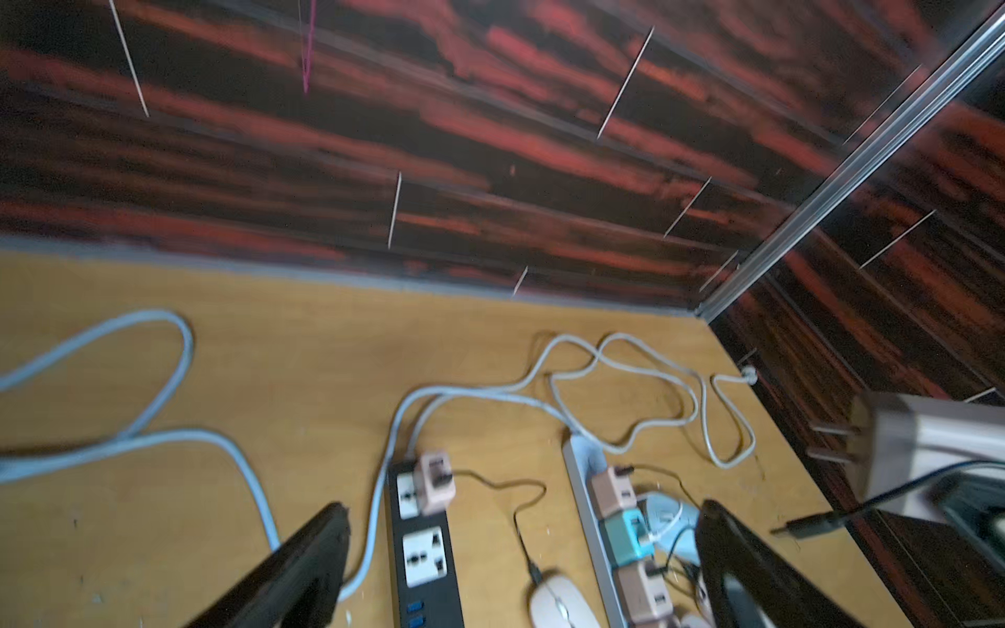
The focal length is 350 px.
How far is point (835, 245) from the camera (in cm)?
63.5
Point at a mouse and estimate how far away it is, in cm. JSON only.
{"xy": [560, 607], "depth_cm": 33.2}
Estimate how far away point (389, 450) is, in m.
0.369
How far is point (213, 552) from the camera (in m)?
0.277
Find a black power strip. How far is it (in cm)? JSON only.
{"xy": [424, 581], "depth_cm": 29.3}
